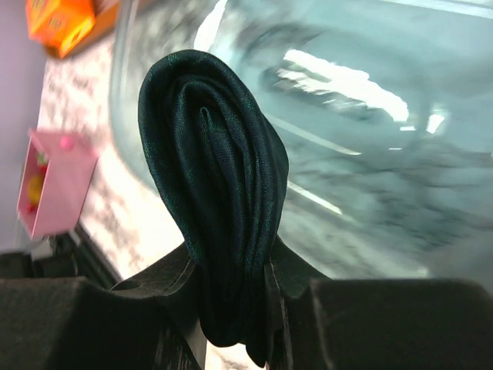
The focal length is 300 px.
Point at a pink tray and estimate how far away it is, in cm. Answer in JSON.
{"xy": [72, 158], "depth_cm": 45.3}
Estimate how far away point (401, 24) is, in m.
0.216
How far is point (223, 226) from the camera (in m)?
0.089
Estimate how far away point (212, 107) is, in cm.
8.8
